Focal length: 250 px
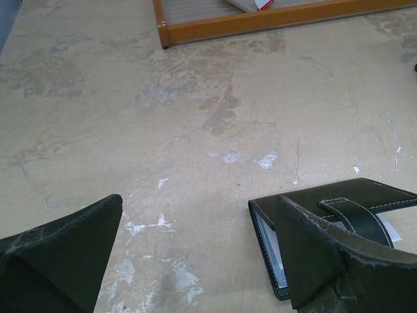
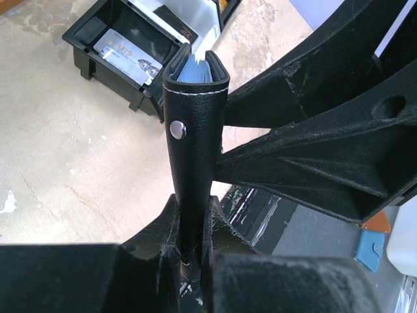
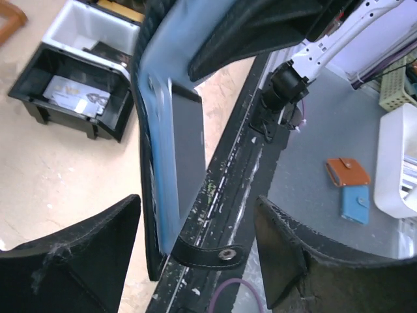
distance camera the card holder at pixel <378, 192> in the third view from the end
19.3 centimetres
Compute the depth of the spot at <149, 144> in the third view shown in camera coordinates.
10.5 centimetres
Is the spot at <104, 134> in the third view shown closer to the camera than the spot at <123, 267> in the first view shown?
no
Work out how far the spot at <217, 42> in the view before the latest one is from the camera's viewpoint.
55.5 centimetres
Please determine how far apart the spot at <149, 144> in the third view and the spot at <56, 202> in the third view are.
41.8 centimetres
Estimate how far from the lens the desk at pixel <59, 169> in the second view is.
37.8 centimetres
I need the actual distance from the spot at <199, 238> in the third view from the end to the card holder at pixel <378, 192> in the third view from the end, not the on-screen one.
14.8 centimetres
